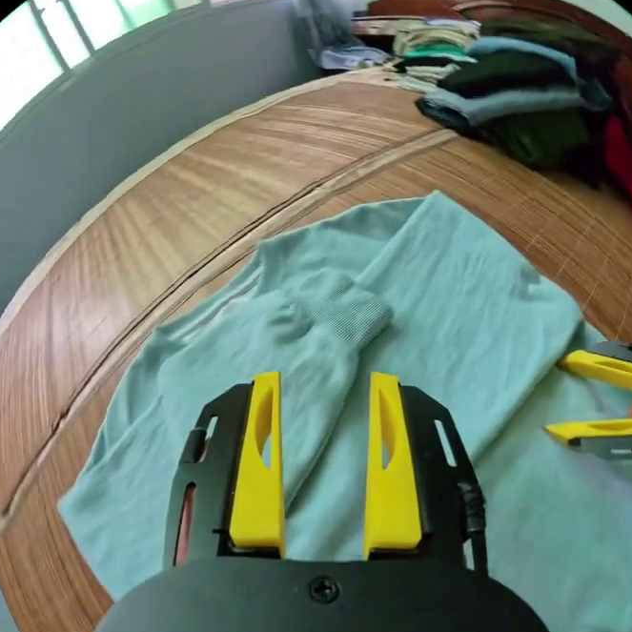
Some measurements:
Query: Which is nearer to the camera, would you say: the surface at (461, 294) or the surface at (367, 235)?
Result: the surface at (461, 294)
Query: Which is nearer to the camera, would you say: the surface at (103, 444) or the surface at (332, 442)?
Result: the surface at (332, 442)
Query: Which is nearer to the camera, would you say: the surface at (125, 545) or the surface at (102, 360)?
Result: the surface at (125, 545)
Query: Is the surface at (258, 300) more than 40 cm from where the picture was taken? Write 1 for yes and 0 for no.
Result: 0
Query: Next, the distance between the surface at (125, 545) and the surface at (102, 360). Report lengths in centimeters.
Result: approximately 25.5 cm
